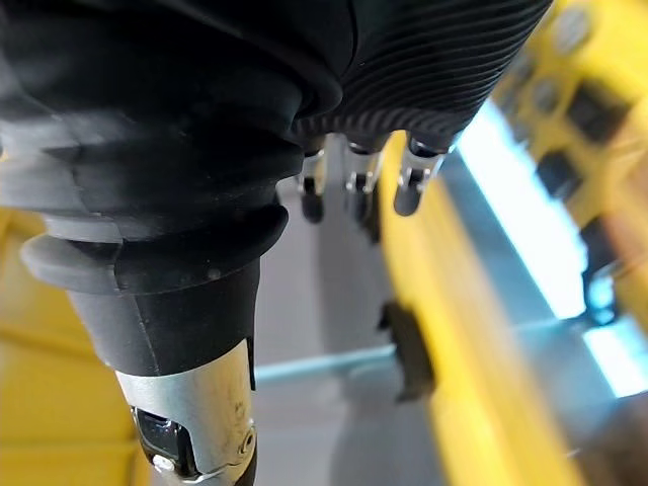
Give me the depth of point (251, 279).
Depth: 84 mm.

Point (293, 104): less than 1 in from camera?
No

